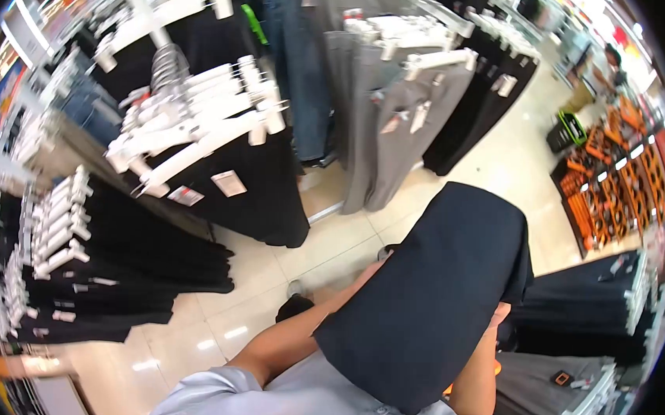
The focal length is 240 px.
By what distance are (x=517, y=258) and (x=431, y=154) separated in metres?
1.298

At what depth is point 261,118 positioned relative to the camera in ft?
1.140

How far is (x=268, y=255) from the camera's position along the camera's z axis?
4.507 feet

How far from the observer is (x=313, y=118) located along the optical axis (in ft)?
3.462

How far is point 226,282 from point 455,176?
1.708 metres

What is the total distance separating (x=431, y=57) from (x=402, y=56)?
6.3 centimetres

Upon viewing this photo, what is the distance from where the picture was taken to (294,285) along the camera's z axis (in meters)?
1.303

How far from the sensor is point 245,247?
1376 millimetres

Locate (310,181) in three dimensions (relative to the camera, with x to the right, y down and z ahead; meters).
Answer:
(-0.134, -0.163, 1.479)

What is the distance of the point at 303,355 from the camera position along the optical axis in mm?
351

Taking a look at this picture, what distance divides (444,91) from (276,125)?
0.471 metres

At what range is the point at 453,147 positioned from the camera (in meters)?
1.248

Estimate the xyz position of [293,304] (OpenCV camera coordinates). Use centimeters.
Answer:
(-12.9, 33.2, 76.8)

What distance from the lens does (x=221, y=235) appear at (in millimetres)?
1412

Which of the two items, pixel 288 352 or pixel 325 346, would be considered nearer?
pixel 325 346

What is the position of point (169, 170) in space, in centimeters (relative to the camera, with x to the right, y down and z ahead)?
(-26.2, -6.2, 31.9)

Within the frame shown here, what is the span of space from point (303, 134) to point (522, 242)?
1.077 m

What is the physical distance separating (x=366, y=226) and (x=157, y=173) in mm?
1281

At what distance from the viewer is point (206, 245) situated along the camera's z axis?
4.123ft
